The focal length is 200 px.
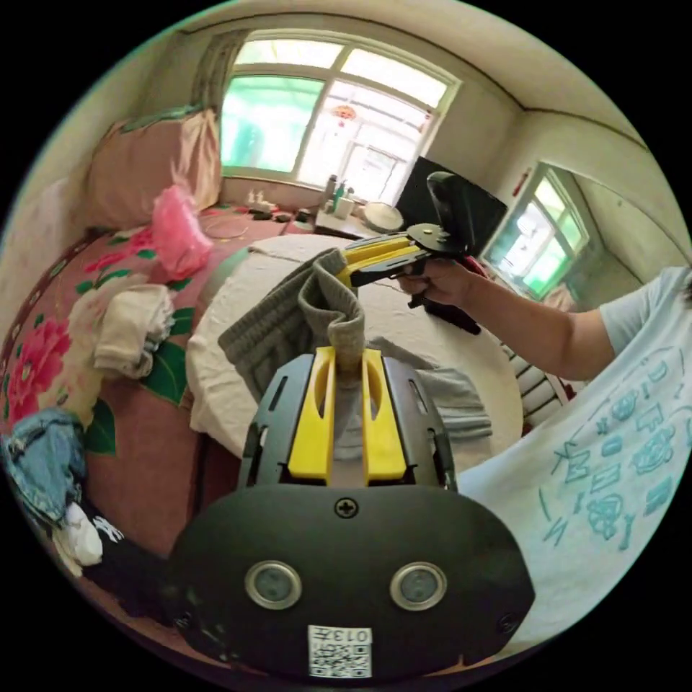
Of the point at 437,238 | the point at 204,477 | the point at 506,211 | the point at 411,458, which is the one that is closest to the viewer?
the point at 411,458

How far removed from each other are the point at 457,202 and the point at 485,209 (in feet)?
5.559

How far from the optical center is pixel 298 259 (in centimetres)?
73.2

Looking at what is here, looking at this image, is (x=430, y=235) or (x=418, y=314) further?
(x=418, y=314)

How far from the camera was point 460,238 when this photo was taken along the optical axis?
209 mm

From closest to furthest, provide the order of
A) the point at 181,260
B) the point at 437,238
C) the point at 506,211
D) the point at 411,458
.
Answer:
1. the point at 411,458
2. the point at 437,238
3. the point at 181,260
4. the point at 506,211

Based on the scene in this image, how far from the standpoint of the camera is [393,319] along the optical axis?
67.2 centimetres

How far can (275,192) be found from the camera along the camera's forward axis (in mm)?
1287

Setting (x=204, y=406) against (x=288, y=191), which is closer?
(x=204, y=406)

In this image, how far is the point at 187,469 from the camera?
0.896 feet

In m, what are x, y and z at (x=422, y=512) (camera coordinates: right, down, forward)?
(0.020, 0.045, 0.044)

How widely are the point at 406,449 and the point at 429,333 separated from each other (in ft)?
2.269

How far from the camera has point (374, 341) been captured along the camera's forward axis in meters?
0.509

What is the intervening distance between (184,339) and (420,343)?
708 millimetres

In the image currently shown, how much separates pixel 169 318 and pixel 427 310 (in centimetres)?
91.6

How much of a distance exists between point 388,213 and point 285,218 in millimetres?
788

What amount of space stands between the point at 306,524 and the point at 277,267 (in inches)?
28.96

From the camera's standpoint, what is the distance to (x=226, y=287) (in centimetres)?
50.3

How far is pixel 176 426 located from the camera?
1.029 feet

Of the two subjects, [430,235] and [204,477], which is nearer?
[430,235]

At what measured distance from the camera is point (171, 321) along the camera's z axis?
451 millimetres

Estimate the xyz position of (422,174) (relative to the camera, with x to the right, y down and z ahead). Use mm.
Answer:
(586, -1444, 1216)

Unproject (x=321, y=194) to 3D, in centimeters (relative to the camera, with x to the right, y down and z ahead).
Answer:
(-23.7, -128.3, 135.1)
